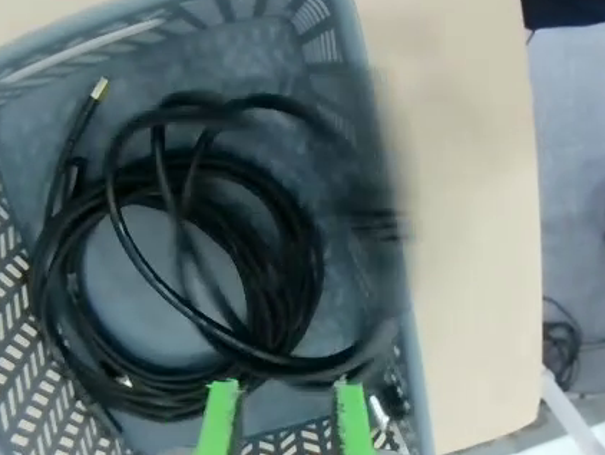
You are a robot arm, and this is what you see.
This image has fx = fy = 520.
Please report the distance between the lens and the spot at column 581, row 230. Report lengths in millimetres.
It's roughly 1285mm from the lens.
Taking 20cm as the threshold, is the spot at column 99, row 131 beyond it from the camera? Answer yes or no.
Yes
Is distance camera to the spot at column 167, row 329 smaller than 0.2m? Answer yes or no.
No
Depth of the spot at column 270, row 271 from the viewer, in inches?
Somewhere near 12.2in.
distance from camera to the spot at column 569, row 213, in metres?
The camera is 1.267m from the spot at column 569, row 213.
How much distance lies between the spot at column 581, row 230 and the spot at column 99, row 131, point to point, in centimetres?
Roughly 132.6cm in a straight line.
